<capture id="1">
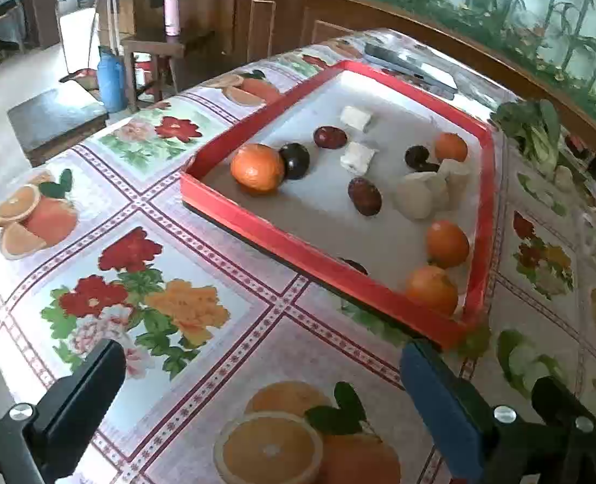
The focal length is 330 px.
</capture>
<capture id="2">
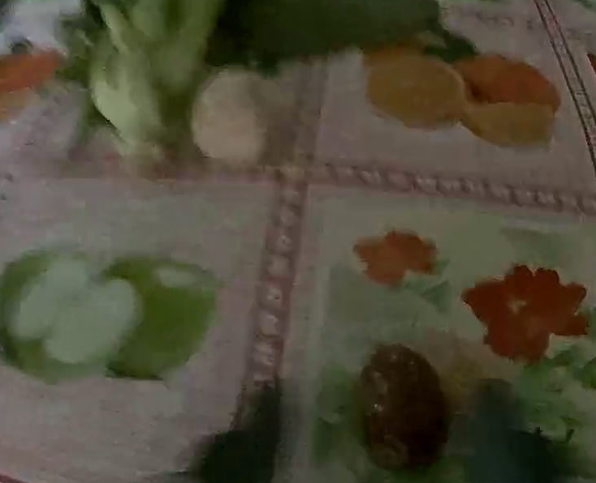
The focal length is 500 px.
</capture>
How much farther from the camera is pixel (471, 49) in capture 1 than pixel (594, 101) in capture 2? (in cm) 79.9
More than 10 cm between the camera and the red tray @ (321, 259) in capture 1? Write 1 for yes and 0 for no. 1
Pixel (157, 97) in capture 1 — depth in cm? 151.6
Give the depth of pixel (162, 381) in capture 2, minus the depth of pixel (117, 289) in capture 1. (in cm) -2.9
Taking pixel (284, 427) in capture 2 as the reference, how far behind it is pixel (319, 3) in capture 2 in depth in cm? 9.5
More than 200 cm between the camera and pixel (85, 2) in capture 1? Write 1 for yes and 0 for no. 1
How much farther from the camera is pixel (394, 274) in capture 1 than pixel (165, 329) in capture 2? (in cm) 6.7
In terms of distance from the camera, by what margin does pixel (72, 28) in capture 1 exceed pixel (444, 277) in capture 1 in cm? 223.0
